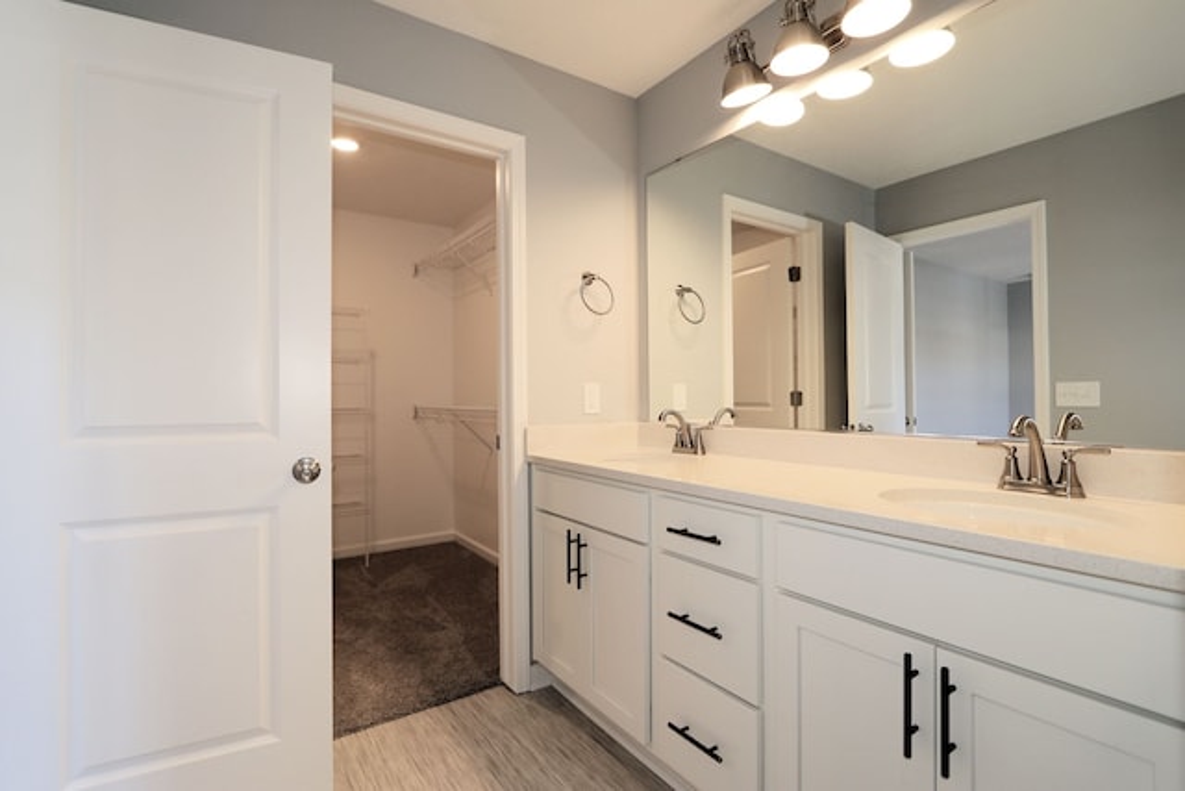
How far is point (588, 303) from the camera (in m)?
2.205
